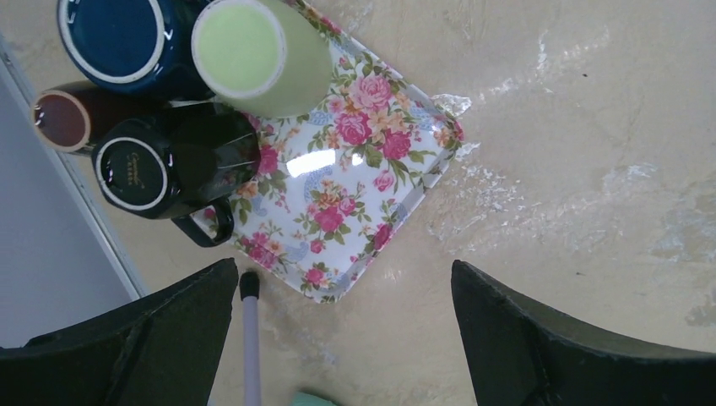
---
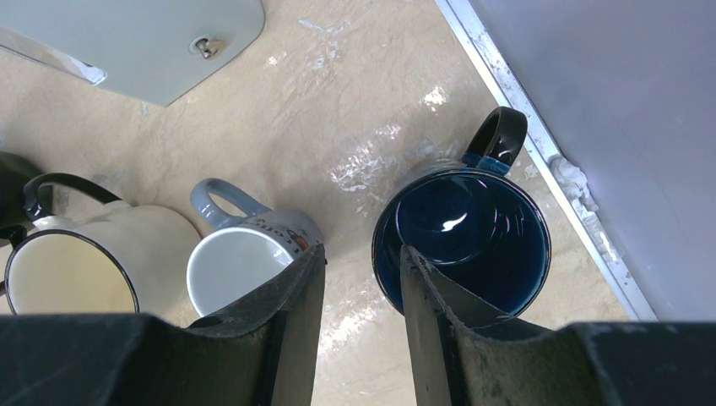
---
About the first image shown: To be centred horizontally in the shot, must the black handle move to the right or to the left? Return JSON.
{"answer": "right"}
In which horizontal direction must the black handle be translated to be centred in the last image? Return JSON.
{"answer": "right"}
